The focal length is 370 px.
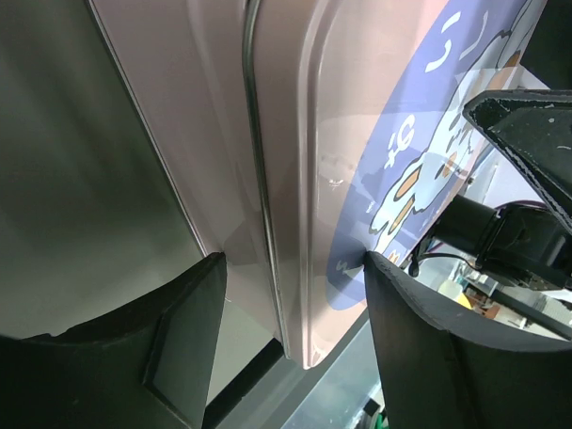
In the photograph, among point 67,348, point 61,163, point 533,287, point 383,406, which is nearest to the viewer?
point 67,348

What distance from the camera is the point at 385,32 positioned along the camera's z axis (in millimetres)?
78

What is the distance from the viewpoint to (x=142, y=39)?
0.297 ft

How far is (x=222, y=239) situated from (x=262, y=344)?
15.3 centimetres

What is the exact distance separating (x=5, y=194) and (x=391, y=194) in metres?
0.118

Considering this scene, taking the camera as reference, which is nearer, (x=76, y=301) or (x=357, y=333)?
(x=76, y=301)

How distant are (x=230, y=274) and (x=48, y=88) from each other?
94 mm

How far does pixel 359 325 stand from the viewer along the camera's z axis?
0.426 m

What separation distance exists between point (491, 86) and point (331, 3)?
130 millimetres

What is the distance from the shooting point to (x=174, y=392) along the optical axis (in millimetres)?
88

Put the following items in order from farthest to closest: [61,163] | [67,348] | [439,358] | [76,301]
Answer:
[76,301] → [61,163] → [439,358] → [67,348]

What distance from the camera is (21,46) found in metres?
0.086

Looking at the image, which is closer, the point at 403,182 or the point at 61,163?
the point at 61,163

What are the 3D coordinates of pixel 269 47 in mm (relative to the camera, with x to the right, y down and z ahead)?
(-3, -32, 69)

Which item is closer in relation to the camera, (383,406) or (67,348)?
(67,348)

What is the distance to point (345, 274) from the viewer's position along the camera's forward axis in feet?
0.457

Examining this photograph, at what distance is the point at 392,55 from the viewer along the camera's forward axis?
85mm

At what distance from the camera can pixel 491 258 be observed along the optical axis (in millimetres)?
395

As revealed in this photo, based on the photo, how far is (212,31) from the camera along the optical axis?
74 millimetres

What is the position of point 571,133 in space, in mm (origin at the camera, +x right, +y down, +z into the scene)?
(102, -29, 128)

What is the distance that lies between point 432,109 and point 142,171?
0.327 ft

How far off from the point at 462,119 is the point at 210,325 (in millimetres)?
129

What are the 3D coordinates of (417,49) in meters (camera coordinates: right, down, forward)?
(0.033, -0.042, 0.092)
